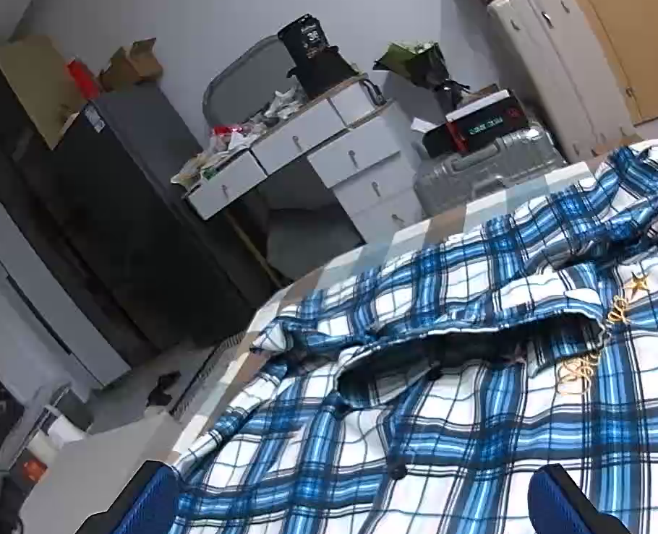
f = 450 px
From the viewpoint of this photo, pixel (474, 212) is 577 mm away.
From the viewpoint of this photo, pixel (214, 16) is 1828 mm away.
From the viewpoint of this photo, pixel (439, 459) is 246 mm away.
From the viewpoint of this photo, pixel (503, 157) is 1230 mm away.
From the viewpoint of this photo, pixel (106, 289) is 2340 mm away.
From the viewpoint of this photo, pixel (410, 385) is 320 mm away.
